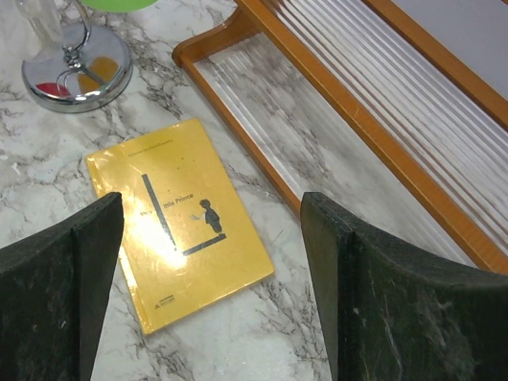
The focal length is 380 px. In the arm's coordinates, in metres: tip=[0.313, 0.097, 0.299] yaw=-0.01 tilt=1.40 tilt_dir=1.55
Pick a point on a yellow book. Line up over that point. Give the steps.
Yellow book: pixel (193, 249)
Where the gripper would land: (201, 301)
Gap right in the picture ≈ -0.010 m
Gap up in the picture ≈ 0.054 m
Picture right, in the arm's axes = (cos(yaw), sin(yaw)) = (cos(-0.01), sin(-0.01)) = (1.000, -0.010)
Picture up, in the arm's axes = (-sin(yaw), cos(yaw)) = (0.010, 1.000)
Move = gap right · picture right + gap up · picture up = -0.010 · (1.000, -0.010) + 0.054 · (0.010, 1.000) = (-0.009, 0.054) m
New position = tip + move = (0.313, 0.097) + (-0.009, 0.054) = (0.304, 0.151) m
Length of the move = √((-0.009)² + 0.054²) = 0.055 m
Lined up before the move (within 0.02 m)? 0.055 ≥ 0.02, so no
